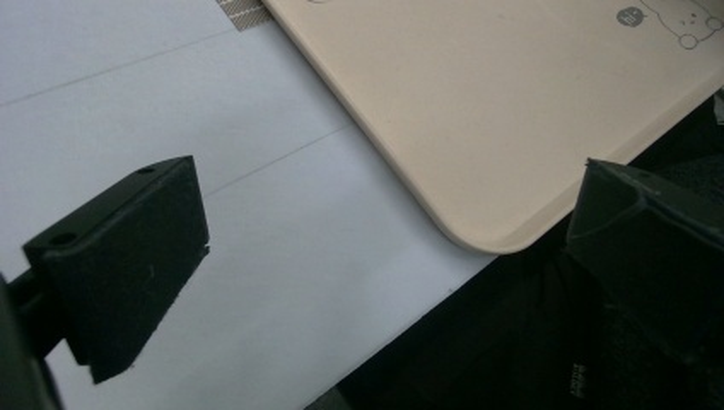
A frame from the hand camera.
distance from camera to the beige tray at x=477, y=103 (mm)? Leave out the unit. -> 232
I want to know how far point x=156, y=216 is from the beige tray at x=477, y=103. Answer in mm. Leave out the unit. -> 207
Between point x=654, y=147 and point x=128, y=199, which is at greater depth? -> point x=654, y=147
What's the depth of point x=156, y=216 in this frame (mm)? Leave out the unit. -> 72
